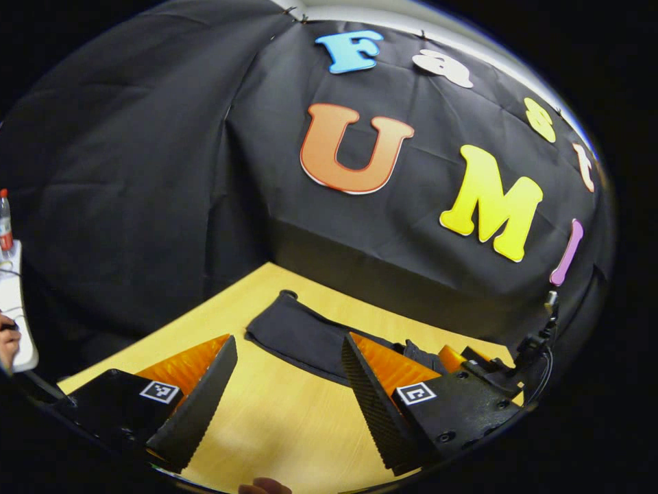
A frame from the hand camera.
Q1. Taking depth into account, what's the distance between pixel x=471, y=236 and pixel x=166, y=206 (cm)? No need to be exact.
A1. 94 centimeters.

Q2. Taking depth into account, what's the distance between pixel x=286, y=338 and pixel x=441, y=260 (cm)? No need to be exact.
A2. 48 centimeters.

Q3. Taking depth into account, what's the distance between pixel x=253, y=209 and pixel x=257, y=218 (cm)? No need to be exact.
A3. 4 centimeters.

